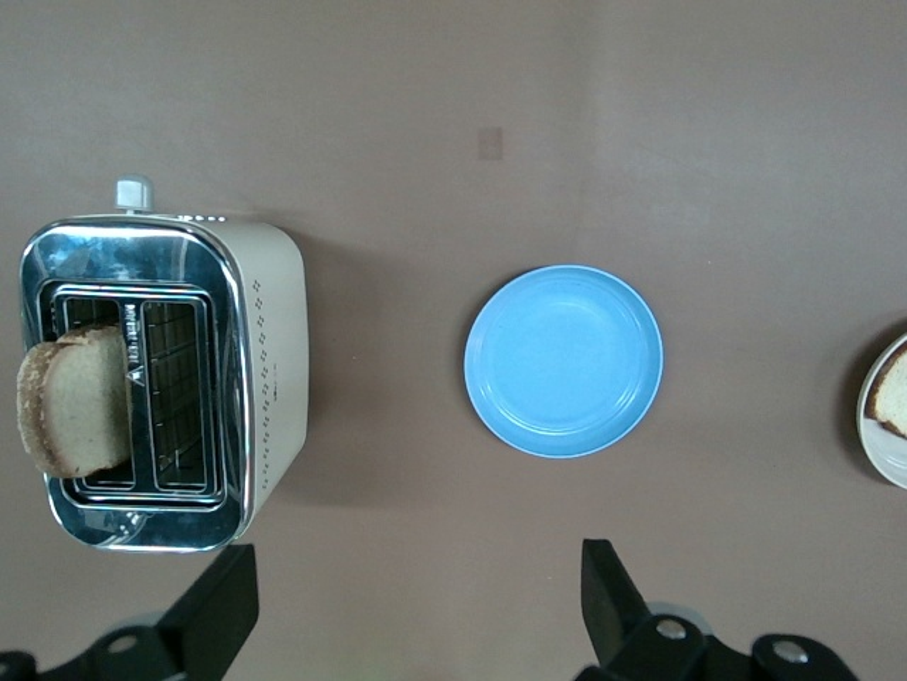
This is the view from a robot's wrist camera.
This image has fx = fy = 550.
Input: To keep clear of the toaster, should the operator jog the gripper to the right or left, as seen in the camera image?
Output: right
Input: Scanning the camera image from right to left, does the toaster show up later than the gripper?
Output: yes
